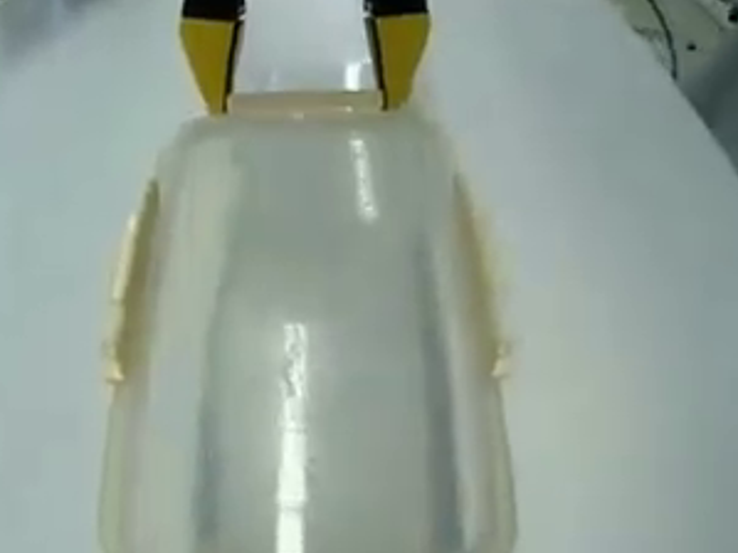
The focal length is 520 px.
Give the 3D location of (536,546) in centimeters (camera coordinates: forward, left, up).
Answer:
(19.5, -7.6, -11.1)

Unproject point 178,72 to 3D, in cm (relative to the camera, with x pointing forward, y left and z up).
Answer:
(38.8, 14.8, 17.3)

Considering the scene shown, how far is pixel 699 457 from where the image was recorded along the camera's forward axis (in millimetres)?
213

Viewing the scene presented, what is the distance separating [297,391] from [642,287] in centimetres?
20.7

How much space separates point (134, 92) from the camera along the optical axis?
37.7 centimetres

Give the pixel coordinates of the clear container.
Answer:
(304, 366)

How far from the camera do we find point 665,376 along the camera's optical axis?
23.8 cm

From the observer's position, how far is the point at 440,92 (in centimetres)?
35.8

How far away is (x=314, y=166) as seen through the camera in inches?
8.39

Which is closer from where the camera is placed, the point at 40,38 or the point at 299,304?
the point at 299,304

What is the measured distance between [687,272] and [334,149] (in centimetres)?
21.8

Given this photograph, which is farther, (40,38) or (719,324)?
(40,38)

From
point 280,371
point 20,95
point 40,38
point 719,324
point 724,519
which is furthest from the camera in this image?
point 40,38

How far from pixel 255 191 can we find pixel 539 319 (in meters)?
0.151

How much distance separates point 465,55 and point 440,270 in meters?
0.263

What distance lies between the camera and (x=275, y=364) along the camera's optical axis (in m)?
0.175

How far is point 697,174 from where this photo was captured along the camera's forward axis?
322 mm

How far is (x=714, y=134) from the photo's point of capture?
351 millimetres
